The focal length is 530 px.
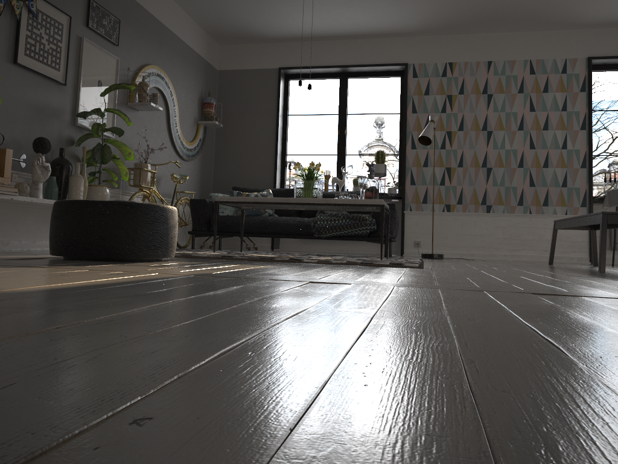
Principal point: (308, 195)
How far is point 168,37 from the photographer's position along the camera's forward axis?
6376 millimetres

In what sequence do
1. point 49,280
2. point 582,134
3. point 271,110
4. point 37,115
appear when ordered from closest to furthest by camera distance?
point 49,280 < point 37,115 < point 582,134 < point 271,110

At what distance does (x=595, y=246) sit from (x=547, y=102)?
90.0 inches

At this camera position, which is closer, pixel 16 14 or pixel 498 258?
pixel 16 14

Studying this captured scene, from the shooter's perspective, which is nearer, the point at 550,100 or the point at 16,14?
the point at 16,14

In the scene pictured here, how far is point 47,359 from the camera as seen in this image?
66 centimetres

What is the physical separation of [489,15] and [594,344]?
21.1 feet

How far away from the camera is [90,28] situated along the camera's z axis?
4875mm

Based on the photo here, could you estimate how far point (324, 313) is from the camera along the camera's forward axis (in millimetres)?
1168

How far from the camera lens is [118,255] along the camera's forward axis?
2.94 m

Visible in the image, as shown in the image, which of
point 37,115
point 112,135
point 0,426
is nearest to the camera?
point 0,426

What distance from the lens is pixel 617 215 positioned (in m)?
4.00

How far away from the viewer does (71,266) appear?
2.42 m

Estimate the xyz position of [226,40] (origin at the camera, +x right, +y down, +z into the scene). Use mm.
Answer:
(-1204, -2242, 7749)

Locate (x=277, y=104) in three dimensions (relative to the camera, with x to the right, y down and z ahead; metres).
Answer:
(-0.45, -1.30, 7.65)

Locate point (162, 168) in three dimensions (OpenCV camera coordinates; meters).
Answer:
(-1.73, -0.32, 6.29)

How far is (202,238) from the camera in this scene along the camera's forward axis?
7.47m

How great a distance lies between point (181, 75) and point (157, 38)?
0.71 metres

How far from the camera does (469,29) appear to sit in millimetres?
7019

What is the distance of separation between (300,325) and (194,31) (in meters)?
6.76

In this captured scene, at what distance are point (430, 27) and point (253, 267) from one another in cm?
525

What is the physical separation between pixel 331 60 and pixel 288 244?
2.69 metres

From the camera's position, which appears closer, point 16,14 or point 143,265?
point 143,265
